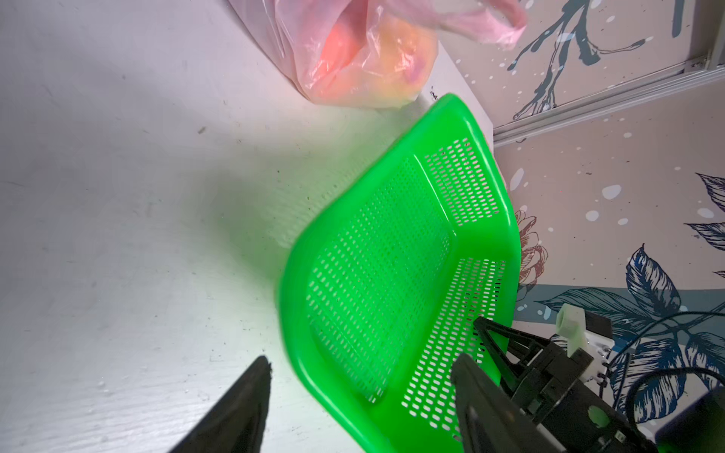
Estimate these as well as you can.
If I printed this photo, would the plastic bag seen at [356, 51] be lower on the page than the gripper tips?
No.
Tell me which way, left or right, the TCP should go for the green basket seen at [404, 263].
Right.
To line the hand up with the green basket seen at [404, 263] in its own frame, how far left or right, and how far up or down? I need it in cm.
6 centimetres to the right, 12 centimetres down.
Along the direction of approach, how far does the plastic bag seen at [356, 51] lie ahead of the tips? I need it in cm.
Approximately 20 centimetres.
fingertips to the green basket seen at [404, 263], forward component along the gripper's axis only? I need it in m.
Approximately 0.23 metres.
